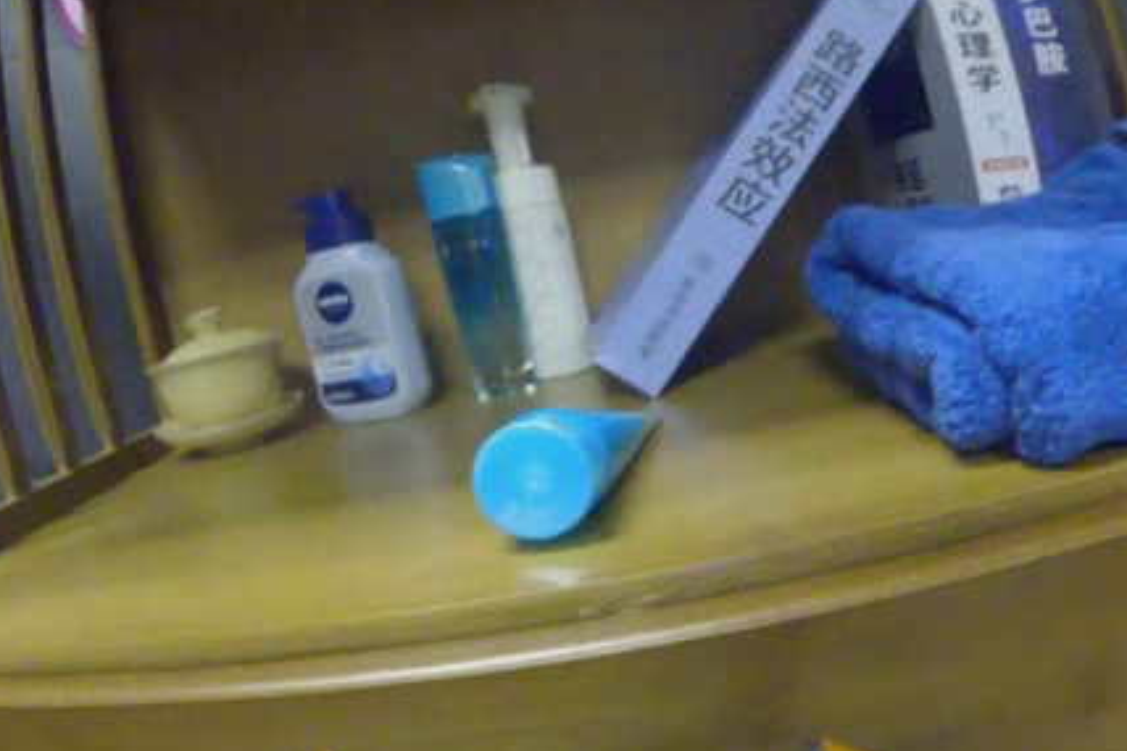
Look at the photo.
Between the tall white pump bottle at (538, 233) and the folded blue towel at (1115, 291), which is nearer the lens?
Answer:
That's the folded blue towel.
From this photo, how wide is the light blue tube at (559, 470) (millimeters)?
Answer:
Just about 32 mm.
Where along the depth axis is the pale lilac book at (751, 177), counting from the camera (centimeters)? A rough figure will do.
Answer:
Close to 34 cm.
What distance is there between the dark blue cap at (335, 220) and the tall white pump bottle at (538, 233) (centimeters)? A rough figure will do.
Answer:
Around 11 cm.
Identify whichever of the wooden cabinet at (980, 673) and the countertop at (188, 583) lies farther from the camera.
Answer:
The countertop is farther.
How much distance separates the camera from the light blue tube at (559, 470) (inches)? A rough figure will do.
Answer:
About 8 in from the camera.
